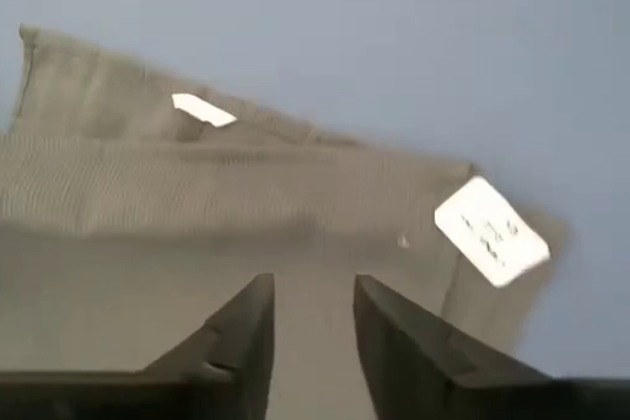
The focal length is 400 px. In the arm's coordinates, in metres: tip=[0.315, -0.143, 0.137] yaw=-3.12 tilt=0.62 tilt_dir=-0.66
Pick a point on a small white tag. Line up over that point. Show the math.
Small white tag: at (478, 219)
Where the gripper would land: (413, 255)
Offset right in the picture ≈ 0.033 m
Offset up in the picture ≈ 0.020 m
Picture right, in the arm's axes = (cos(yaw), sin(yaw)) = (cos(-3.12), sin(-3.12)) = (-1.000, -0.022)
Picture up, in the arm's axes = (-sin(yaw), cos(yaw)) = (0.022, -1.000)
Move = offset right × picture right + offset up × picture up = 0.033 × (-1.000, -0.022) + 0.020 × (0.022, -1.000) = (-0.033, -0.021) m
Target = tip + move = (0.315, -0.143) + (-0.033, -0.021) = (0.282, -0.164) m
Length of the move = √((-0.033)² + (-0.021)²) = 0.039 m
Already lined up (within 0.02 m)? 0.039 ≥ 0.02, so no
